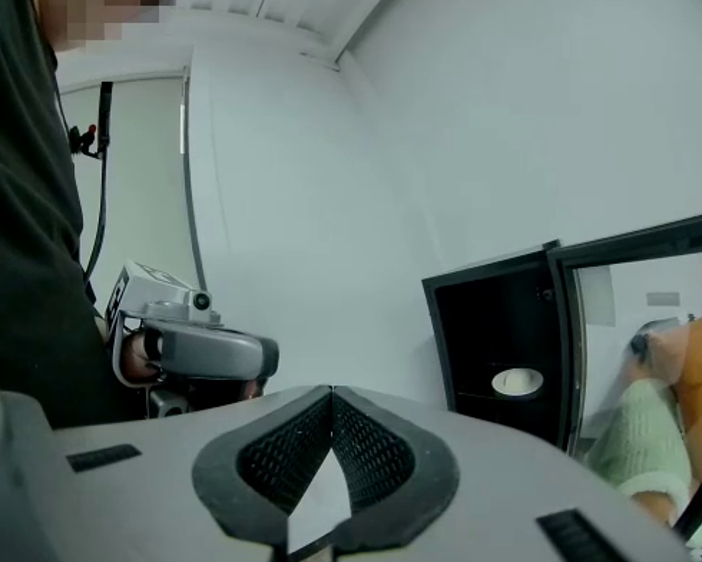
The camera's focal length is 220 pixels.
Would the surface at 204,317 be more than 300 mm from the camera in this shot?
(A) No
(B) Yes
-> A
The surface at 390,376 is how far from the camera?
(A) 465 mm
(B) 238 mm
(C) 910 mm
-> C
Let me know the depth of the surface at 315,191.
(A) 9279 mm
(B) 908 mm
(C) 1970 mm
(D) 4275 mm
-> B
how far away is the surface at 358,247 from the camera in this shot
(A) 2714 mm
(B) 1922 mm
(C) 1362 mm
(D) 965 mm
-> D
